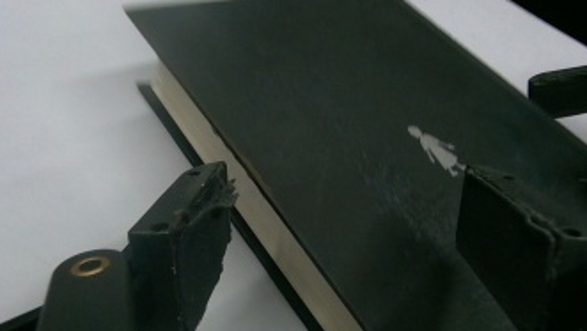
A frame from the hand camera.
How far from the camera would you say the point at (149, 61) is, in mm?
192mm

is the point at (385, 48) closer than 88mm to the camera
no

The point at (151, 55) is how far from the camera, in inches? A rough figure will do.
8in

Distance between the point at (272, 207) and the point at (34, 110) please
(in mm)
115mm

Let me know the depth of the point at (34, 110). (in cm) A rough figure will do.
16cm

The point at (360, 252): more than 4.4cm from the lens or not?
yes

